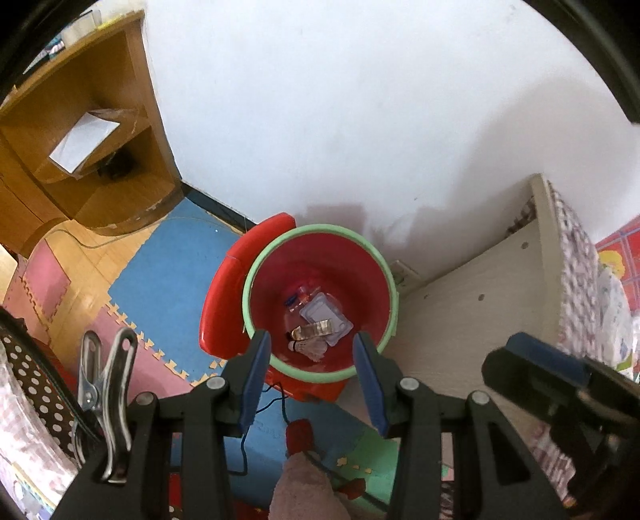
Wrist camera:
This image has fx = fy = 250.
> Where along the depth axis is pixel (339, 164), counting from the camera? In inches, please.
It's roughly 16.3 inches from the lens.
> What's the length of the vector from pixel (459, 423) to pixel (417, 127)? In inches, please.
About 13.7 inches.
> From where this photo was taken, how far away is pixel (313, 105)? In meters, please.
Looks like 0.327 meters.
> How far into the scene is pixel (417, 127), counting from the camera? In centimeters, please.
Depth: 27.6 centimeters.
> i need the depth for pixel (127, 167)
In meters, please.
I'd estimate 0.770 meters.
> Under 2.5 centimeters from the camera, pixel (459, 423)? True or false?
False.
